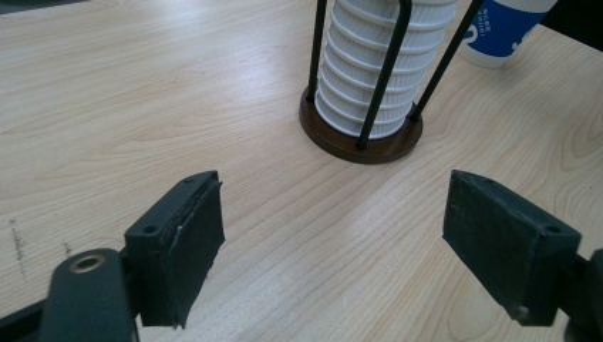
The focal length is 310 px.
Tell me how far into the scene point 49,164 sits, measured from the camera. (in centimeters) 21.0
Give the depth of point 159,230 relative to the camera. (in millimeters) 64
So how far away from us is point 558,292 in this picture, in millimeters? 67
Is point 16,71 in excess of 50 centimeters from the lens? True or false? False.
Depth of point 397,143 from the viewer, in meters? 0.248
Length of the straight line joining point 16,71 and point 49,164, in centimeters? 12.2
